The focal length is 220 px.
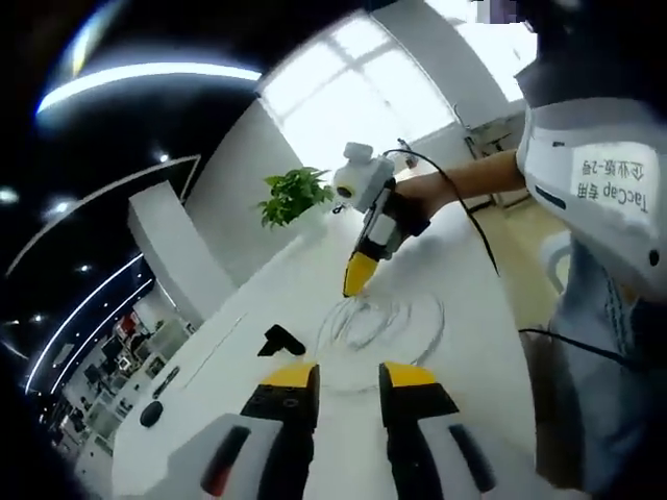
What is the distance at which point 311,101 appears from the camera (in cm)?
197.1

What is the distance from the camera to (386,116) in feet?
6.188

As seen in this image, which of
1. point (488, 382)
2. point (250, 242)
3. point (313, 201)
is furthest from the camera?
point (250, 242)

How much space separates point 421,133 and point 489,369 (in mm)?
2386

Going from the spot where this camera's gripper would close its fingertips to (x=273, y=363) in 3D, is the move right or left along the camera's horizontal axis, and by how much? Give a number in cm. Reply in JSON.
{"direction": "left", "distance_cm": 9.2}

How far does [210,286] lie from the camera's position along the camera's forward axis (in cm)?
244.1

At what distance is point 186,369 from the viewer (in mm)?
458

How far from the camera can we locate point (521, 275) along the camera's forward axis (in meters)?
1.010

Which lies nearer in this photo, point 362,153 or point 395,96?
point 362,153

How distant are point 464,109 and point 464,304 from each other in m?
2.330

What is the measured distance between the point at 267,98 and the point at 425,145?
6.538ft

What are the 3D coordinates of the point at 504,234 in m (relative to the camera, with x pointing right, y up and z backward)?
(1.283, 0.244, -1.430)

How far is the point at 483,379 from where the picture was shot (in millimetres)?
101

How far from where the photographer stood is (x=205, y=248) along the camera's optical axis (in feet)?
8.324

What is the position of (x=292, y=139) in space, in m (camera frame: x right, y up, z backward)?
(-0.634, 1.503, -2.269)

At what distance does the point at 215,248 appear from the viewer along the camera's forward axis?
11.698 feet

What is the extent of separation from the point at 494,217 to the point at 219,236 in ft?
13.021

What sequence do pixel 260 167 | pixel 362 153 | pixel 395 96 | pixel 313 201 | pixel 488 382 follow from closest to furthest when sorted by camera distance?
pixel 488 382 → pixel 362 153 → pixel 313 201 → pixel 395 96 → pixel 260 167

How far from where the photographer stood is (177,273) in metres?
2.132

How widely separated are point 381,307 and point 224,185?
3.420 m

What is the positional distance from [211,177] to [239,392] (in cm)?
361.5

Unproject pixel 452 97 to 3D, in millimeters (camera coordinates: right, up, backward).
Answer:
(1054, 1649, -1505)

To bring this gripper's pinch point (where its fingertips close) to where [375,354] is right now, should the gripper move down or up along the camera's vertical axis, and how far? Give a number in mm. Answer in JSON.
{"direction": "down", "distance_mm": 27}

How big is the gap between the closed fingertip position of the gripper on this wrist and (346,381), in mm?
65

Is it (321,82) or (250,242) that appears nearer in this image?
(321,82)

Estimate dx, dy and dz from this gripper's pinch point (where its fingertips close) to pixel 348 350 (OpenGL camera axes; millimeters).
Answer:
(6, -33, -81)

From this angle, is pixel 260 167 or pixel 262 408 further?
pixel 260 167
